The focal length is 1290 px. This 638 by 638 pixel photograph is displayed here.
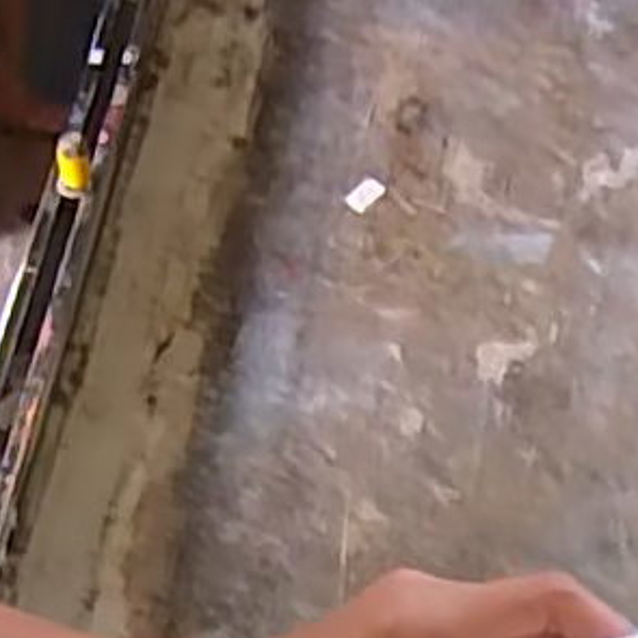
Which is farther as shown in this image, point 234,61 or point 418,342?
point 234,61

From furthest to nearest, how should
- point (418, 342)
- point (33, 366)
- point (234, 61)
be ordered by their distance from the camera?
point (234, 61)
point (418, 342)
point (33, 366)

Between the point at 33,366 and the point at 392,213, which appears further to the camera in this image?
the point at 392,213

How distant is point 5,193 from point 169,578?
1251mm

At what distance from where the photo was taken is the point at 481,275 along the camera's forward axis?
670 millimetres

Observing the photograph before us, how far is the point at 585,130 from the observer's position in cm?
73.1

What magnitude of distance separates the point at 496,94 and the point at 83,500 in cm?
33.2

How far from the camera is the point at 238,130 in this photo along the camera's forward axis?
27.82 inches

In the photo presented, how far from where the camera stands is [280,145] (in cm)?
70.2

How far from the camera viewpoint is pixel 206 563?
1.847 ft

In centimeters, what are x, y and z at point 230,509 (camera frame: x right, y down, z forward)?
(-4.0, 8.6, 57.7)

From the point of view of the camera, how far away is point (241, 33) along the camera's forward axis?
0.74 metres

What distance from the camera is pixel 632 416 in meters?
0.64

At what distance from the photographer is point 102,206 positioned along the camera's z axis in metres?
0.64

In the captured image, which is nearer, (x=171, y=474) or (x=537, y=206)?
(x=171, y=474)

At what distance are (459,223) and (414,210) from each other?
0.03 m

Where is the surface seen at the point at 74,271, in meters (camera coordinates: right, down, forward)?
(-0.117, -0.023, 0.612)

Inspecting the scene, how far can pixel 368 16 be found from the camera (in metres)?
0.77

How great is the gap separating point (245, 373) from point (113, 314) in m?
0.07

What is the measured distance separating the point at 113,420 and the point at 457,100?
27.2 centimetres

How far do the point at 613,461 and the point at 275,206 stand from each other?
8.35 inches

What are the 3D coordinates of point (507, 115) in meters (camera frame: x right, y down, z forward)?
(0.100, -0.109, 0.728)

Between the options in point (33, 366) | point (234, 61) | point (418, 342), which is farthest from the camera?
point (234, 61)
